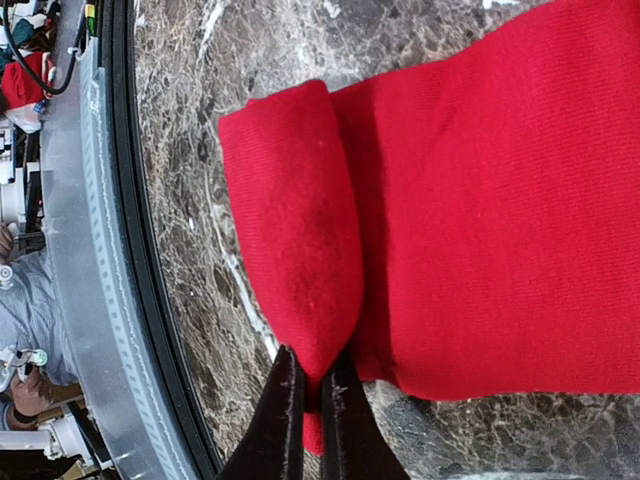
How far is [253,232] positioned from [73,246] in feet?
1.162

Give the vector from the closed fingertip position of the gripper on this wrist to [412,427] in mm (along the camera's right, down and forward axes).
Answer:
(29, 25, 8)

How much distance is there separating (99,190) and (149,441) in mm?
226

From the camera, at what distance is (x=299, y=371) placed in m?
0.067

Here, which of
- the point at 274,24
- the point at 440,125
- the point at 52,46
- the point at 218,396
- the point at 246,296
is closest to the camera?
the point at 440,125

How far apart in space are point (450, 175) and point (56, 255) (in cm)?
56.0

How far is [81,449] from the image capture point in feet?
2.124

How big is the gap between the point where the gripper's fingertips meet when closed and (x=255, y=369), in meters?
0.061

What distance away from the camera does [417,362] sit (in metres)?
0.074

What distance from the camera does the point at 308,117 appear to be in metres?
0.070

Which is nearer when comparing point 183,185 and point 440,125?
point 440,125

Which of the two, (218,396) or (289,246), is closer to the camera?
(289,246)

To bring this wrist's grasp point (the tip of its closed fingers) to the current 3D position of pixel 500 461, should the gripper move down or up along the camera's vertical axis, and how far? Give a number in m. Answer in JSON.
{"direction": "down", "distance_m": 0.031}

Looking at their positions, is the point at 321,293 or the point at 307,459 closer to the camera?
the point at 321,293

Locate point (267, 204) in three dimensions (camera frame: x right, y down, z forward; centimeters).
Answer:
(-0.9, -0.8, 7.2)

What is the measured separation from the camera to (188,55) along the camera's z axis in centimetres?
13.6

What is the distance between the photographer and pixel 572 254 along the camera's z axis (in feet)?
0.160

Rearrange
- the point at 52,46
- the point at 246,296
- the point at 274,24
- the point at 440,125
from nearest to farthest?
1. the point at 440,125
2. the point at 274,24
3. the point at 246,296
4. the point at 52,46

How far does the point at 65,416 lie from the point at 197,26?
3.206 ft

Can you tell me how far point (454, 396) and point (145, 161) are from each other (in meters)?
0.182

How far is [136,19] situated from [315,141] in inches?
7.97

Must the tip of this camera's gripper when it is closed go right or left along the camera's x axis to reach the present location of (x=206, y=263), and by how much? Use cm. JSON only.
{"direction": "left", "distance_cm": 4.6}

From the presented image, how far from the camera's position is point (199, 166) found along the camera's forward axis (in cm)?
13.8

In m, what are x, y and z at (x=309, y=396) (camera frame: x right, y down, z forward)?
(0.000, 0.034, 0.070)

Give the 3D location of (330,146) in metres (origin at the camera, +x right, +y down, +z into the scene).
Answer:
(0.004, -0.020, 0.071)

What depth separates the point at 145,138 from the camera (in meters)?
0.172

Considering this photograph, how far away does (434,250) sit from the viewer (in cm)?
6.9
